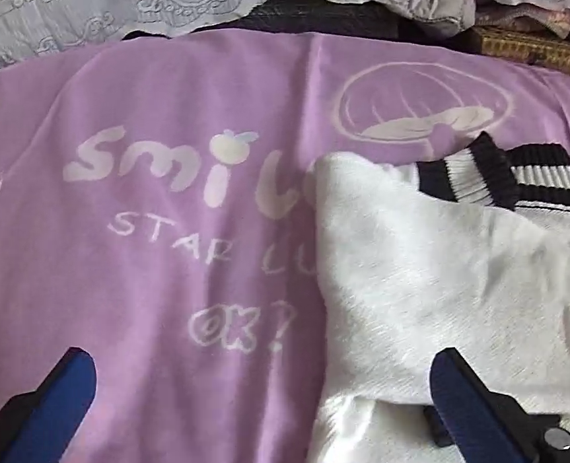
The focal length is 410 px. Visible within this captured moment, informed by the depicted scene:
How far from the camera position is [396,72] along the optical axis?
35.1 cm

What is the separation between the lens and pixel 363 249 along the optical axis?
207 mm

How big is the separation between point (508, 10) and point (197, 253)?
1.653ft

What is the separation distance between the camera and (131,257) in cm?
22.5

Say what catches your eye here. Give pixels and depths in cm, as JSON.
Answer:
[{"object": "purple blanket", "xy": [133, 269], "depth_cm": 22.0}, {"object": "small white sweater", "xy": [497, 283], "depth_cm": 19.7}]

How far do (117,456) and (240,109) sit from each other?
10.94 inches

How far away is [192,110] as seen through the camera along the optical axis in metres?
0.332

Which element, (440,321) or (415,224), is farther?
(415,224)

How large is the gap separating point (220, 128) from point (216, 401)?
21.8 centimetres

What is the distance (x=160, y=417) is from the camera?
0.164m

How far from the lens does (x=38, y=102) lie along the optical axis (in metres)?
0.384

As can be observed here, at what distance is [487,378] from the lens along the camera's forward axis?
16.0cm

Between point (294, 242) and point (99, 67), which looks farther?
point (99, 67)

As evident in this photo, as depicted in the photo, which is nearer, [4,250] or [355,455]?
[355,455]

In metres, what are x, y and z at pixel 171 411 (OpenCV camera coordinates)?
(-0.051, 0.081, 0.166)

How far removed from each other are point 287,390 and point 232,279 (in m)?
0.074

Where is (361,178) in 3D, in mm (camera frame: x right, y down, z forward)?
(45, -31, 235)

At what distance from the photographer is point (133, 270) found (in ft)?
0.718
